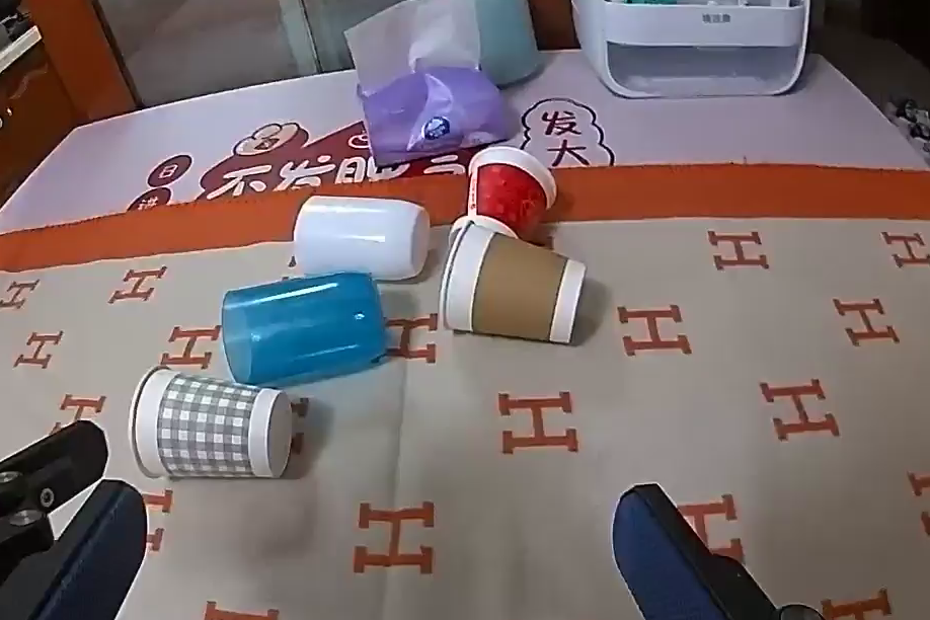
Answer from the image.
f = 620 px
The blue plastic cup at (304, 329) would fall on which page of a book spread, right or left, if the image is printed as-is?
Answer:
left
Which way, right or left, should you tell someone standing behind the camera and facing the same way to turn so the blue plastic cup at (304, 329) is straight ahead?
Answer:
left
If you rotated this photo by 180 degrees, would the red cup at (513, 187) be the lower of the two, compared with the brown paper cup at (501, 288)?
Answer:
yes
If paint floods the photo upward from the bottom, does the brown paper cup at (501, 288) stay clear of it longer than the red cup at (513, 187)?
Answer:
no
